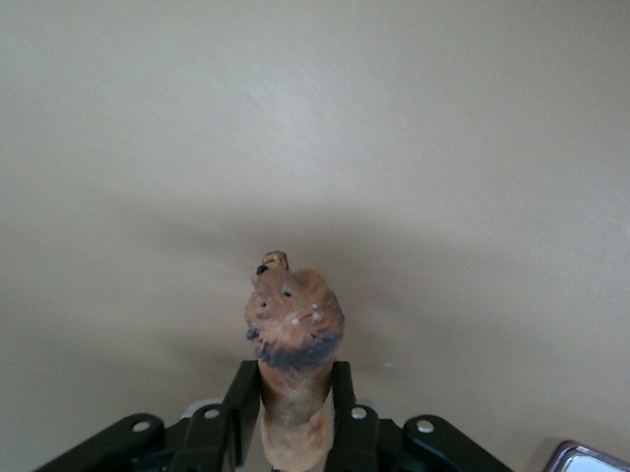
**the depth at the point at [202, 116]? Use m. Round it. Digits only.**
0.22

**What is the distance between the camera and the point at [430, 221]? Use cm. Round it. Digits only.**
23

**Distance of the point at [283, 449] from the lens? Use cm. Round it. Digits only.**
15

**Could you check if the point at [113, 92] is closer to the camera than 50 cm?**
yes

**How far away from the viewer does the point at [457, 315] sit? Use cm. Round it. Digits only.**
24

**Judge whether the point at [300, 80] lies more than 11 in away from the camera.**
no

